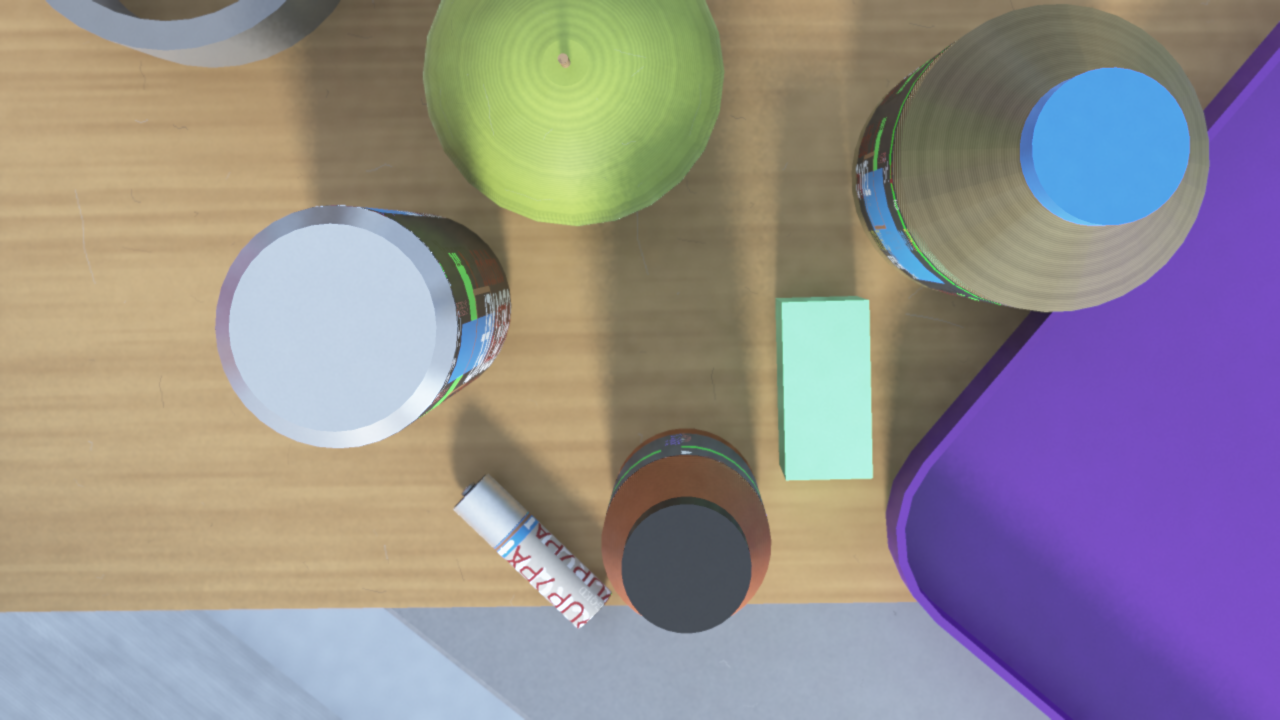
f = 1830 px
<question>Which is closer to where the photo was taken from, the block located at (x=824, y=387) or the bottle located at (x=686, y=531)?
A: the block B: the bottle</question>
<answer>B: the bottle</answer>
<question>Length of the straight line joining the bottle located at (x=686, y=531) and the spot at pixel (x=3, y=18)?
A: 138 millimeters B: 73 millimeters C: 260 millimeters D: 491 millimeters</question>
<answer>C: 260 millimeters</answer>
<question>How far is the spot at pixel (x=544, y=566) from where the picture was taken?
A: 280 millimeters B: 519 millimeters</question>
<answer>B: 519 millimeters</answer>
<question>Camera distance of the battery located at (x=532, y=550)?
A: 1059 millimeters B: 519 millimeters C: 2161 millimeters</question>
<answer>B: 519 millimeters</answer>
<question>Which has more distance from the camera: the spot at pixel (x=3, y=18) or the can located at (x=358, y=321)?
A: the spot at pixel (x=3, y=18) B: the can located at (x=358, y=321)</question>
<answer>A: the spot at pixel (x=3, y=18)</answer>
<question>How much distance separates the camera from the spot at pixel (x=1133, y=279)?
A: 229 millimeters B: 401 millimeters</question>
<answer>B: 401 millimeters</answer>
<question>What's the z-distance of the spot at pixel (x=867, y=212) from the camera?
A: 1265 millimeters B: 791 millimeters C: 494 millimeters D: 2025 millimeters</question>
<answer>C: 494 millimeters</answer>
